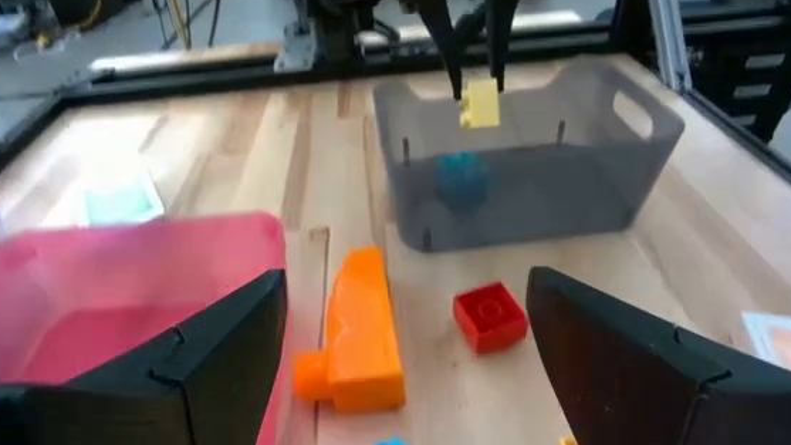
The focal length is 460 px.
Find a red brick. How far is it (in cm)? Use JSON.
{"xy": [492, 314], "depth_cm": 26.7}
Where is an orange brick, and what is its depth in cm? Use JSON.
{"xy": [361, 329], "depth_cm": 25.1}
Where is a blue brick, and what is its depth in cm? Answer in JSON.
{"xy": [459, 178], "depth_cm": 28.8}
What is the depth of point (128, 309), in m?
0.317
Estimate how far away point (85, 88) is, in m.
0.599
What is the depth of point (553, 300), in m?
0.093
